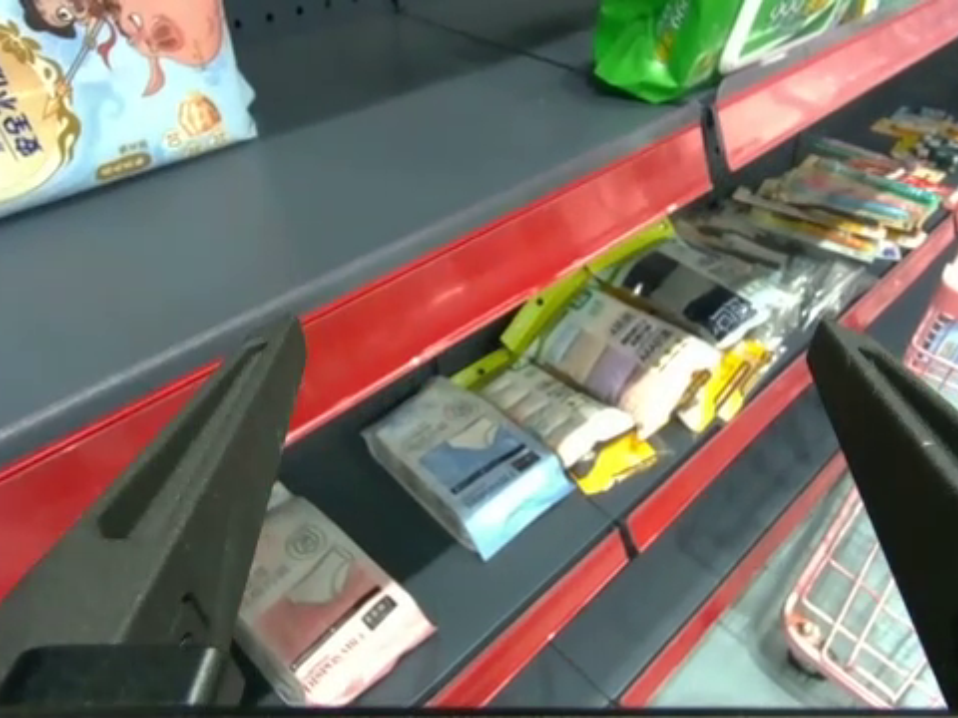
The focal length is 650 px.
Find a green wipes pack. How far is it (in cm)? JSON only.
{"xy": [661, 36], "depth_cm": 36.5}
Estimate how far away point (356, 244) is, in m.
0.270
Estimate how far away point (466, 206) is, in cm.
28.9
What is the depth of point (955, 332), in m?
0.652
